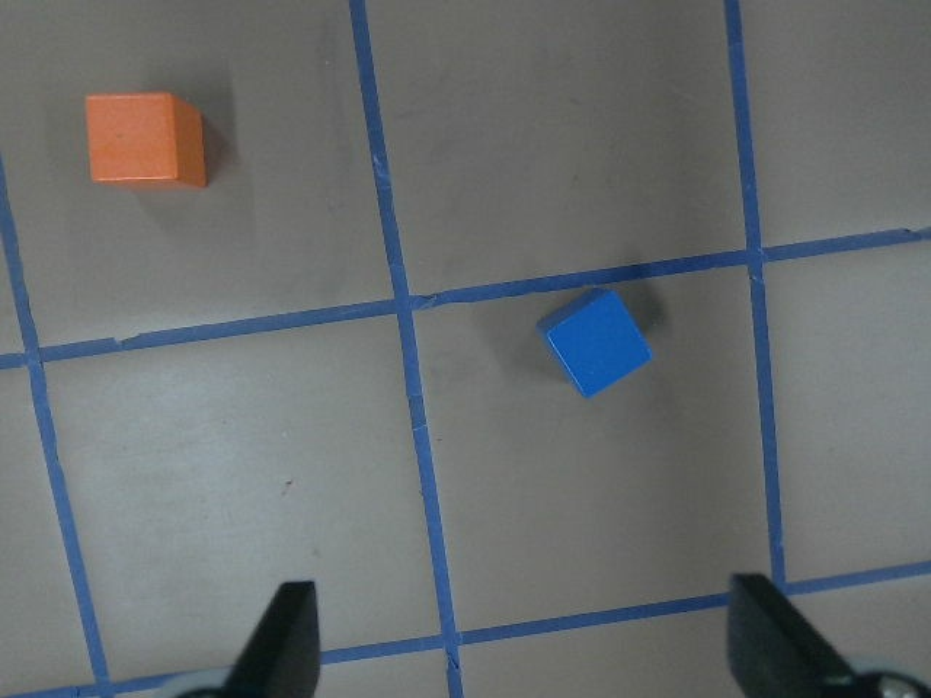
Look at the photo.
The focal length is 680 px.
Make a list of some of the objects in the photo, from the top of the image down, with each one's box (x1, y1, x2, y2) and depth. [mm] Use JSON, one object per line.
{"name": "orange cube", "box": [86, 93, 207, 189], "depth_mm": 382}
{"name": "blue cube", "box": [537, 288, 652, 398], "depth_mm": 403}

